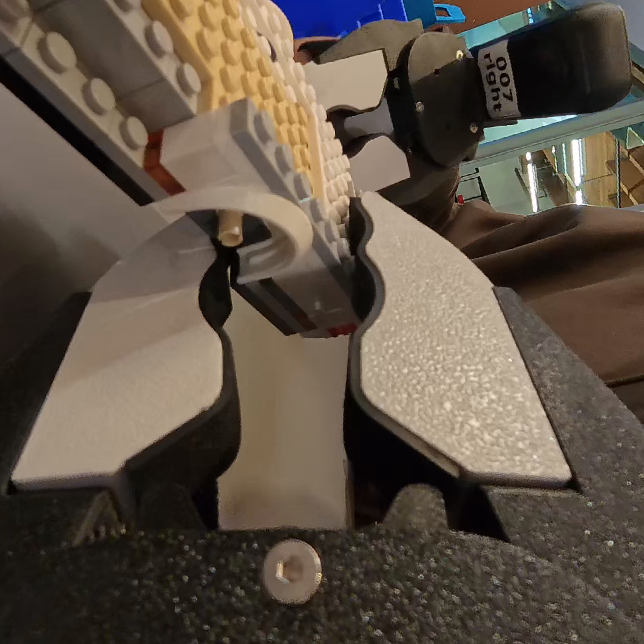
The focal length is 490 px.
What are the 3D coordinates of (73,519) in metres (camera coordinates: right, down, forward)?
(-0.030, 0.023, 0.061)

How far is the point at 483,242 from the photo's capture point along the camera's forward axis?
16.83 inches

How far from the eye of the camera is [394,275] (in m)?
0.10

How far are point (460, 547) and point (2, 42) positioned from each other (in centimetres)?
7.8

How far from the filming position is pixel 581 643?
0.171 feet

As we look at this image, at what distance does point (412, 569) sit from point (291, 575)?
1.3 cm

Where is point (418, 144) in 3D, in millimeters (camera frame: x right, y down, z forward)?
(52, -98, 256)

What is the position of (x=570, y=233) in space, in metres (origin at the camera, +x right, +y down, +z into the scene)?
(0.188, -0.071, 0.378)

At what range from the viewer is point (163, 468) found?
0.07m

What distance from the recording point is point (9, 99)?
0.11 meters

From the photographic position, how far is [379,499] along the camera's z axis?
1.064ft

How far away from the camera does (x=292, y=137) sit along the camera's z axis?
10.2cm

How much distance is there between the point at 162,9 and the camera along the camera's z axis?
6.4cm

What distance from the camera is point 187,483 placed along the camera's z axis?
0.08 meters
